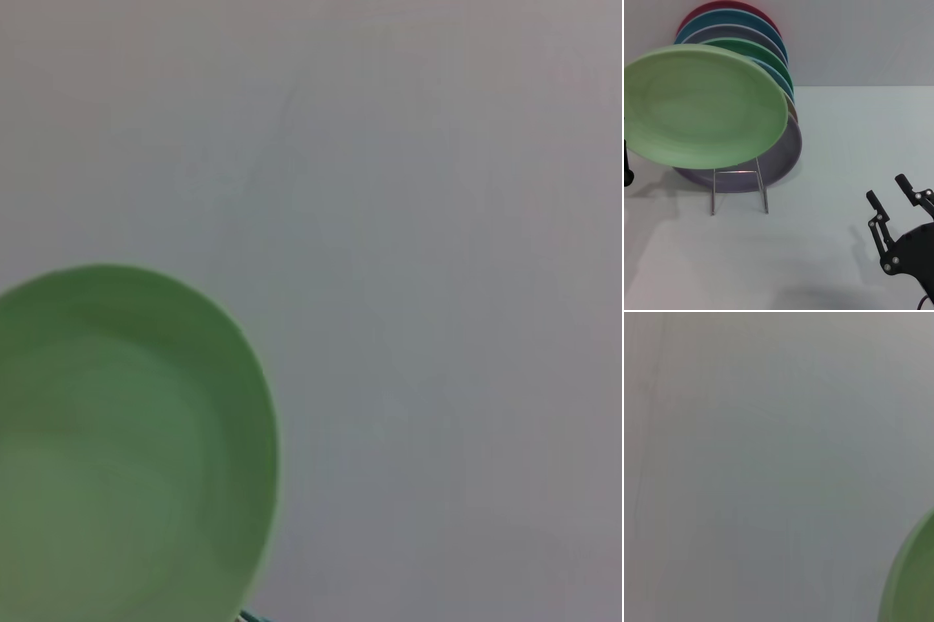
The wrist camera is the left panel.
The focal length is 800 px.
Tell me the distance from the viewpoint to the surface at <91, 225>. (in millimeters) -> 809 mm
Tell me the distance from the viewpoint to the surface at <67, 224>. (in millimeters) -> 814 mm
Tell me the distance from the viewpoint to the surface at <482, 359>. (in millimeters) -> 640 mm
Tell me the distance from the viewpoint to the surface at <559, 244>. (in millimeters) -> 664 mm
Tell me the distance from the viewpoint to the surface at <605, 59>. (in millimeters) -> 732 mm
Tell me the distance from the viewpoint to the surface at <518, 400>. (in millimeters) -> 617 mm
